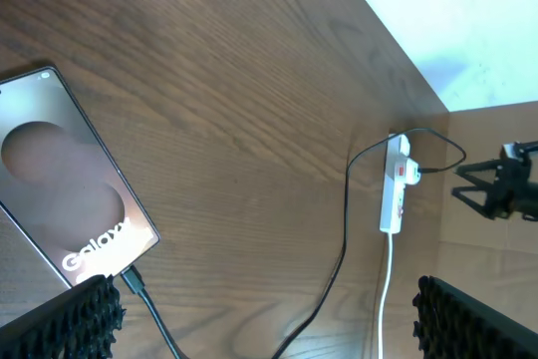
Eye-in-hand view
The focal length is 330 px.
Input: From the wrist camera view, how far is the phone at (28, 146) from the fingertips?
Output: about 22 cm
